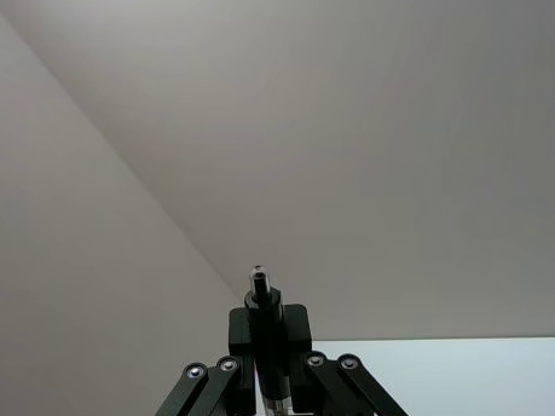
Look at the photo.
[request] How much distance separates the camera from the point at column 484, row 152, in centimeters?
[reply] Around 51.2 cm.
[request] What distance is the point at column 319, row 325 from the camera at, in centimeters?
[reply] Around 91.5 cm.
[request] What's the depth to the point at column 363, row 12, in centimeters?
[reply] Around 47.8 cm.
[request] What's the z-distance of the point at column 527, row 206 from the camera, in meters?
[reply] Around 0.526 m.
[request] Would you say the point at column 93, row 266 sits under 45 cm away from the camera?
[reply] No.
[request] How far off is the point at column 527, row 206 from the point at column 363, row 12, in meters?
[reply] Around 0.273 m.
